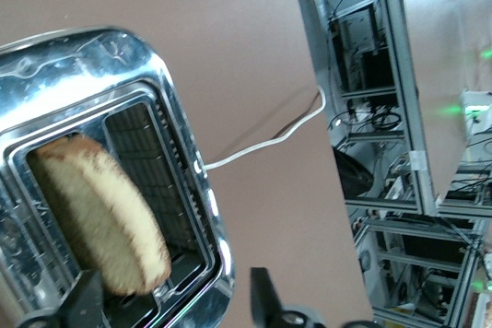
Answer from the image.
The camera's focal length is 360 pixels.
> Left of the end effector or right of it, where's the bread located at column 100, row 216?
I'd say left.
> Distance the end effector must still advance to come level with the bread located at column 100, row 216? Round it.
3 centimetres or so.
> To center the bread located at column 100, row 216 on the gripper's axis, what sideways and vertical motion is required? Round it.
It's 4 centimetres left and 2 centimetres up.
